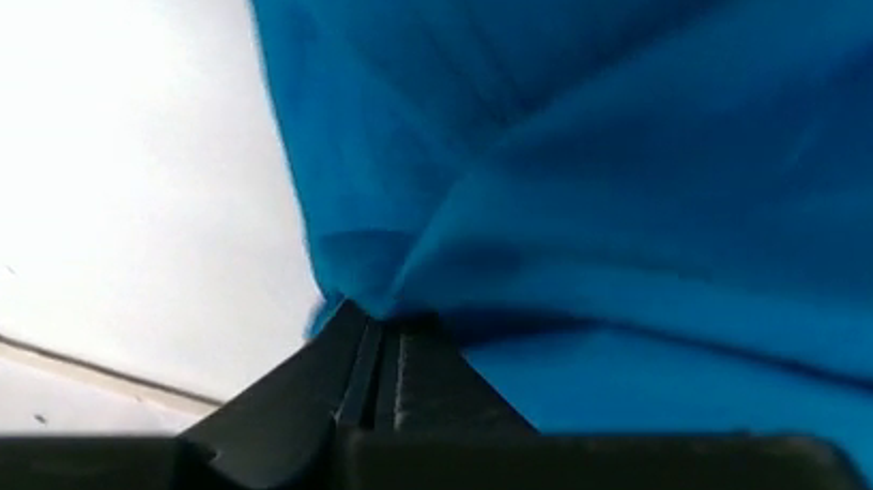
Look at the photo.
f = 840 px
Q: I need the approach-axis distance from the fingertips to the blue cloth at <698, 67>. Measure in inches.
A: Around 0.2 in
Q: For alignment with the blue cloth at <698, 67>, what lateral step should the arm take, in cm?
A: 4.3 cm to the right
